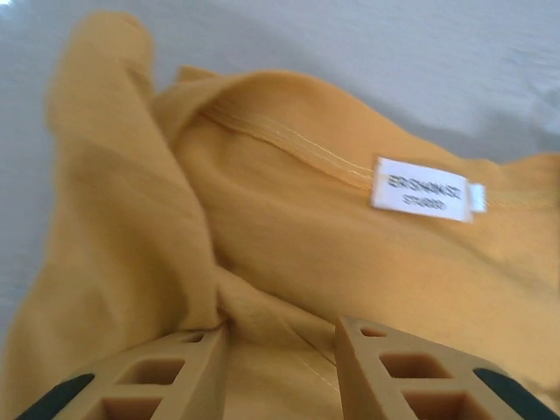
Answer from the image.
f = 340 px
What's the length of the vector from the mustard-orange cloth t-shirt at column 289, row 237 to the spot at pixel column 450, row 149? Approximately 9.9cm.
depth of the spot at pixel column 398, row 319 The depth is 11.2cm.
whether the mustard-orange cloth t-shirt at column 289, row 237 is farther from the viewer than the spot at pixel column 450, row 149 No.
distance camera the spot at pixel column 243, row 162 11.0cm, roughly.
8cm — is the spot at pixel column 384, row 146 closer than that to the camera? No.
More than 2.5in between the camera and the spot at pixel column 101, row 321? Yes.
